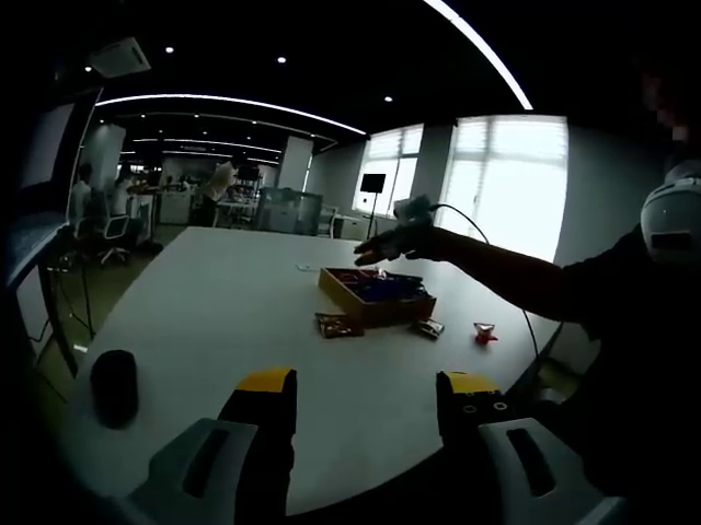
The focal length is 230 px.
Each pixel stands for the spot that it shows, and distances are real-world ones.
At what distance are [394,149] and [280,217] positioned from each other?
3262 millimetres

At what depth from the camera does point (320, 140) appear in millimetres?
5278

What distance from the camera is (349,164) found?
4938mm

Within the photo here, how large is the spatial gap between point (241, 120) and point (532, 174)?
555.6 cm

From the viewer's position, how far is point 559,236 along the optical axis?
5.522ft

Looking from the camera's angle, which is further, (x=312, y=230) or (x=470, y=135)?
(x=470, y=135)

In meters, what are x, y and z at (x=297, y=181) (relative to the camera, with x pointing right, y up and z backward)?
(-1.649, 2.129, -5.296)

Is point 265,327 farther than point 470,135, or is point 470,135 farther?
point 470,135

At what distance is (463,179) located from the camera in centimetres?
272.6

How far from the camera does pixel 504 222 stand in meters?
2.276

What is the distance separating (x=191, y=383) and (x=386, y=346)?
292 mm

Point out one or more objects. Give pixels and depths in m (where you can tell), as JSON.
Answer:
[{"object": "black mouse", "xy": [113, 385]}, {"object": "small packet", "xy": [427, 328], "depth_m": 0.430}, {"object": "brown packet", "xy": [336, 325], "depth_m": 0.374}, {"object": "red packet", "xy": [482, 331], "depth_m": 0.430}, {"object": "wooden box", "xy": [372, 293], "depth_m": 0.439}]

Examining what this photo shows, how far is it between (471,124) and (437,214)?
1.486 m

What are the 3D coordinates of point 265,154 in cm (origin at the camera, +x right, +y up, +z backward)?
(-262.6, 299.5, -524.7)

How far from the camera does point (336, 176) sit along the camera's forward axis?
210.70 inches

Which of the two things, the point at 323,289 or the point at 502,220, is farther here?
the point at 502,220

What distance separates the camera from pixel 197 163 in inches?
178.42

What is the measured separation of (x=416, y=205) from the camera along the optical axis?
443 millimetres
